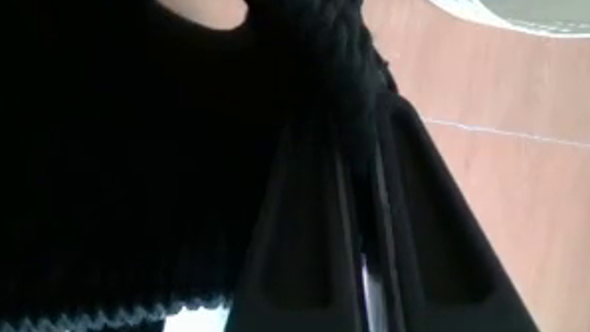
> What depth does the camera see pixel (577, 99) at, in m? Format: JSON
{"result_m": 1.305}
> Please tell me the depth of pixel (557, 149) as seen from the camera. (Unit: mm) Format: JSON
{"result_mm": 1322}
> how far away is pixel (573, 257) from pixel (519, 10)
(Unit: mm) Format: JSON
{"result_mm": 543}
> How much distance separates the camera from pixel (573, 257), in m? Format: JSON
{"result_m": 1.369}
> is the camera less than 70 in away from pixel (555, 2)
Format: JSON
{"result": true}
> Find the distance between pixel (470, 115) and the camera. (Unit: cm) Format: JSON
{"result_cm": 128.7}
